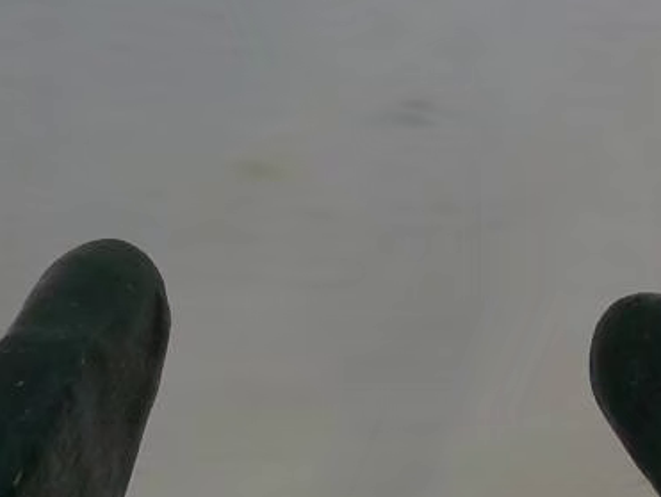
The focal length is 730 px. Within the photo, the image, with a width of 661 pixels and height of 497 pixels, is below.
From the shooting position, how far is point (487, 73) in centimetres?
33.6

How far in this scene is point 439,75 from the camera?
0.327 meters

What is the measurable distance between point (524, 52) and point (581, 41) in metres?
0.031

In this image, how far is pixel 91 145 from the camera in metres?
0.293

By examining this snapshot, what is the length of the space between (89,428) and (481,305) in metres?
0.393

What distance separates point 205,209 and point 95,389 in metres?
0.263

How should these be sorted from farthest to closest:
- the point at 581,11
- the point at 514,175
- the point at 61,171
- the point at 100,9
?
the point at 514,175, the point at 581,11, the point at 61,171, the point at 100,9

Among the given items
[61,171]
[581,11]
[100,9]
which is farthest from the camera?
[581,11]

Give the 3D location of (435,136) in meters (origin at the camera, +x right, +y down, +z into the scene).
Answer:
(0.050, -0.054, 0.347)

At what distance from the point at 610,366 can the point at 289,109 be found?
233 mm

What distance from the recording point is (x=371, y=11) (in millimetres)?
297

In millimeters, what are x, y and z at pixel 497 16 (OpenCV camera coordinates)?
(74, -102, 320)

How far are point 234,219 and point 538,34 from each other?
165 millimetres

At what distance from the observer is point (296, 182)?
0.340 m

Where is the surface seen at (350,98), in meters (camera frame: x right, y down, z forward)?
(0.008, -0.066, 0.320)

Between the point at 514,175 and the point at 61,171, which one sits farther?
the point at 514,175

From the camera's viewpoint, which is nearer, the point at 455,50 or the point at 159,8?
the point at 159,8

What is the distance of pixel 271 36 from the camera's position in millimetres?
288

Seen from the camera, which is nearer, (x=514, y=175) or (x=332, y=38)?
(x=332, y=38)

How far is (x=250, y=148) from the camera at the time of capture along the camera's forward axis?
319 millimetres

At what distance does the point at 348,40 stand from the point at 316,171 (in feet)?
0.211

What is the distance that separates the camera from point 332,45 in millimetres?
301

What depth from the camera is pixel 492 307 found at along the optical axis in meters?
0.450
